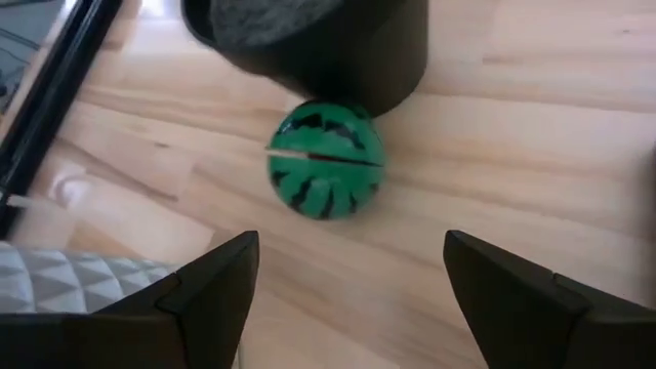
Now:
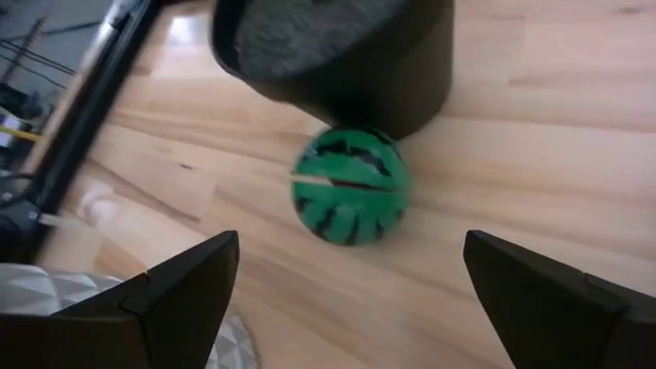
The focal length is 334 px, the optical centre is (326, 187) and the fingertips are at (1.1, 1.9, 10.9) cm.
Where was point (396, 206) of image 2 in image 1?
[370, 180]
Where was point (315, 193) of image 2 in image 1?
[291, 167]
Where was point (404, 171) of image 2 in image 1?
[378, 146]
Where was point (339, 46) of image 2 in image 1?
[314, 17]
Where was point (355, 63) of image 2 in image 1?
[329, 33]
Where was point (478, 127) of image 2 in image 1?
[452, 104]
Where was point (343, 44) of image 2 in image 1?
[318, 14]
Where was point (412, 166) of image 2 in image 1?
[387, 142]
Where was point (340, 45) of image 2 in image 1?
[315, 16]
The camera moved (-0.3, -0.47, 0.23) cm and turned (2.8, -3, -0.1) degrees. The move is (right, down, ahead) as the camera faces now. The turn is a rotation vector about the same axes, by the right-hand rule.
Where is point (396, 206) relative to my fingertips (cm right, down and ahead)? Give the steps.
Same point in image 1: (370, 180)
Lens distortion: small
Corrected for the turn = (370, 180) rotated by (-2.8, 3, 0.1) degrees = (388, 196)
Shift in y = 196 - 206 = -10 px
Pixels from centre = 196 - 187 = 9 px
Depth = (focal length * move down - pixels from centre * move ahead) / shift = (334 * (-0.47) - 9 * 0.23) / (-10) = (-156.98 - 2.07) / (-10) = -159.05 / (-10) = 15.9 cm
Right of the camera = (x - centre x) * depth / focal length = (396 - 326) * 15.9 / 334 = 3.3 cm
Down from the camera = (y - centre y) * depth / focal length = (206 - 187) * 15.9 / 334 = 0.9 cm
From the fingertips = (right, down, depth) - fingertips = (3.3, 0.9, 15.9) - (1.1, 1.9, 10.9) = (2.2, -1.0, 5.0) cm
Is that point where the fingertips would close? no
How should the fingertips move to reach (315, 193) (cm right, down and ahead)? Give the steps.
Same point in image 1: (291, 167)
Lens distortion: small
Corrected for the turn = (291, 167) rotated by (-2.8, 3, 0.1) degrees = (309, 183)
Shift in y = 183 - 193 = -10 px
Pixels from centre = 183 - 187 = -4 px
Depth = (focal length * move down - pixels from centre * move ahead) / shift = (334 * (-0.47) - (-4) * 0.23) / (-10) = (-156.98 - (-0.92)) / (-10) = -156.06 / (-10) = 15.6 cm
Right of the camera = (x - centre x) * depth / focal length = (315 - 326) * 15.6 / 334 = -0.5 cm
Down from the camera = (y - centre y) * depth / focal length = (193 - 187) * 15.6 / 334 = 0.3 cm
From the fingertips = (right, down, depth) - fingertips = (-0.5, 0.3, 15.6) - (1.1, 1.9, 10.9) = (-1.6, -1.6, 4.7) cm
Is that point where the fingertips would close? no
